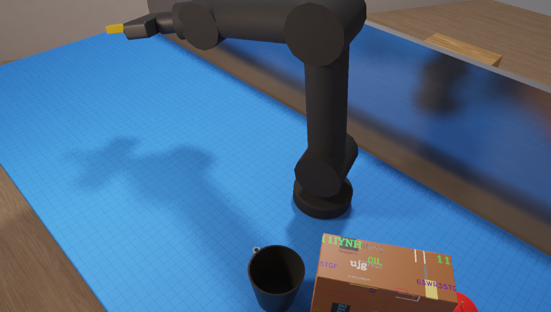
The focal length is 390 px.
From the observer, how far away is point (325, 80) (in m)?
0.60

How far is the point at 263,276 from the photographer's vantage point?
657 millimetres

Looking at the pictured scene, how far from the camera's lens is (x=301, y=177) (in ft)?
2.41

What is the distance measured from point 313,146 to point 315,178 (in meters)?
0.06

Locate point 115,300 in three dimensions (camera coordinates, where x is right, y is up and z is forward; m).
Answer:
(-0.262, -0.237, 0.643)

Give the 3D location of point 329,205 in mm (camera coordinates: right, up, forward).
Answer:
(105, -96, 758)

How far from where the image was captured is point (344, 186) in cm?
79.7

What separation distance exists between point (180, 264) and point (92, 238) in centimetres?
18.1

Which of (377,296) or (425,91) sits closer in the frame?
(377,296)

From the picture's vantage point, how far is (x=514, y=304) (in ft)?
2.14

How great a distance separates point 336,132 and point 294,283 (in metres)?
0.26

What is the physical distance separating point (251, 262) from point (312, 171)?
202 millimetres

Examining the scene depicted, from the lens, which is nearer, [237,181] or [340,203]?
[340,203]

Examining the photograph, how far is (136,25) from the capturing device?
73.8cm

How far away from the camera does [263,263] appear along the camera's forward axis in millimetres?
642

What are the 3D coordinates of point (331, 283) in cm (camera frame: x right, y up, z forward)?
(6.8, -15.4, 47.1)

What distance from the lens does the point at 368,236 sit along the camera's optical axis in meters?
0.75

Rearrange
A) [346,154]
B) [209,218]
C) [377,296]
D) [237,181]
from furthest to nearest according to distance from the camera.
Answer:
1. [237,181]
2. [209,218]
3. [346,154]
4. [377,296]

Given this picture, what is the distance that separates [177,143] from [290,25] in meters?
0.49

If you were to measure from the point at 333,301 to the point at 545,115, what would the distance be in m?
0.49

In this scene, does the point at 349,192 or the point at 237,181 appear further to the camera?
the point at 237,181

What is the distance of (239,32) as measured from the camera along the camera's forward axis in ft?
2.24

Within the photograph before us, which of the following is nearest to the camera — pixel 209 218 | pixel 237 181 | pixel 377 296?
pixel 377 296
